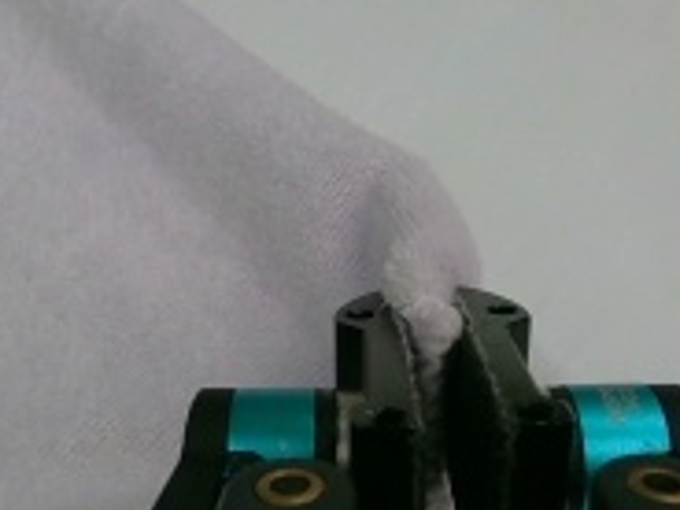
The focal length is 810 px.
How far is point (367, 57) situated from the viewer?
221 mm

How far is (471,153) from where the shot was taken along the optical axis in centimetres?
20.2

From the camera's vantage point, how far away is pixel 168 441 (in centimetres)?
16.2

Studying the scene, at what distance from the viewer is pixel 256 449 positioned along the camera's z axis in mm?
80

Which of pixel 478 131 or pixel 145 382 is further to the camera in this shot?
pixel 478 131

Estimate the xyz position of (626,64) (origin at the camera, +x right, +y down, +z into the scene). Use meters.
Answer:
(0.076, -0.050, 0.217)

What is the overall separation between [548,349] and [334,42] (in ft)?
0.343

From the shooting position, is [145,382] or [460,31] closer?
[145,382]

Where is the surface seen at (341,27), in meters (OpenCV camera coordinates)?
(0.001, -0.062, 0.227)

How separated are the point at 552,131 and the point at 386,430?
0.477 ft

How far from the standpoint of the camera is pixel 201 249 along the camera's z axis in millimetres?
179

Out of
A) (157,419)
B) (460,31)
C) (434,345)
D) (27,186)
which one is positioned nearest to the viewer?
(434,345)

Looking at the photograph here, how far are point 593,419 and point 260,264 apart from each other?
10.3cm

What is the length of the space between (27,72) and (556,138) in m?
0.138

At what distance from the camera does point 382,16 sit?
229 millimetres

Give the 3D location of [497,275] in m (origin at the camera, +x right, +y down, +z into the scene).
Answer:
(0.035, 0.005, 0.181)

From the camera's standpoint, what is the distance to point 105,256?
7.29 inches

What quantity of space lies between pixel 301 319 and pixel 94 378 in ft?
0.151

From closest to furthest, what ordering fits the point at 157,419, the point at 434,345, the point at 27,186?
the point at 434,345 → the point at 157,419 → the point at 27,186

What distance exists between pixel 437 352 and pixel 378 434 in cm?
2.9

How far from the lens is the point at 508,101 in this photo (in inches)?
8.29

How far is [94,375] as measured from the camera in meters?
0.170

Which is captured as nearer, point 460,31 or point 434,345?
point 434,345
